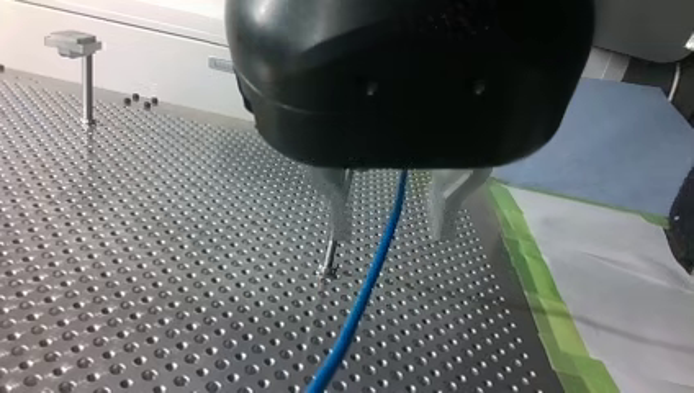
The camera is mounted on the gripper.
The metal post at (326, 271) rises 30 mm from the table.
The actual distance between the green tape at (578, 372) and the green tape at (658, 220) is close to 552 mm.
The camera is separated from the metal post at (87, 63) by 620 mm.
